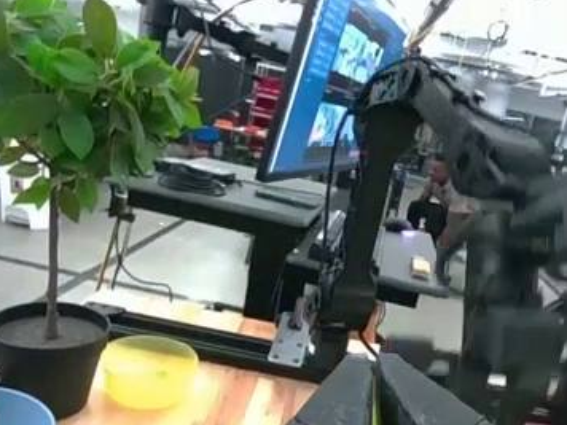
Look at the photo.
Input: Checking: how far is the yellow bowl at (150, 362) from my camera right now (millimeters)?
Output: 679
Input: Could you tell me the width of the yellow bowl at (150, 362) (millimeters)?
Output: 106
